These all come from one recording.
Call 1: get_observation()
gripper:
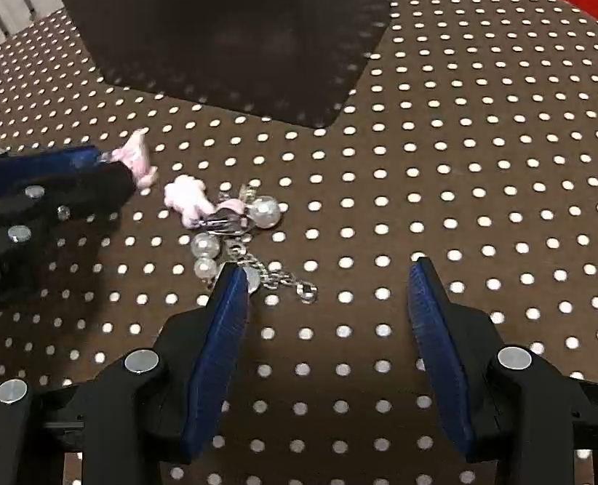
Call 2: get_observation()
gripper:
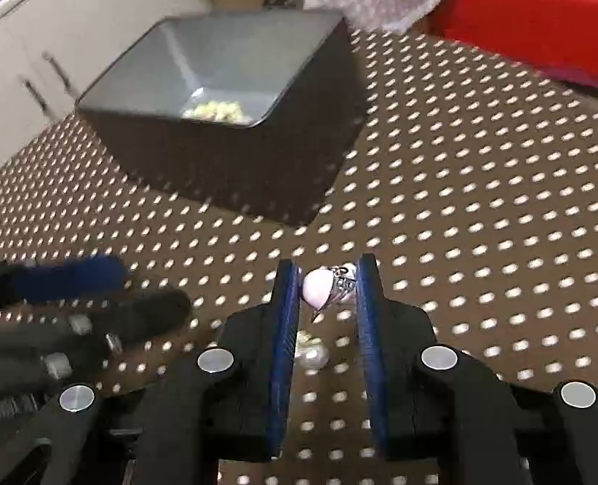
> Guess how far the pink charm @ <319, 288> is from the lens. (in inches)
5.0 inches
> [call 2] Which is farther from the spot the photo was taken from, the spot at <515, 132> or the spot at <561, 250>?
The spot at <515, 132>
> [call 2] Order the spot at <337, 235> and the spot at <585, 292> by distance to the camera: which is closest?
The spot at <585, 292>
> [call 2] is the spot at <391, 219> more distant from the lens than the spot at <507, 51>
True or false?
False
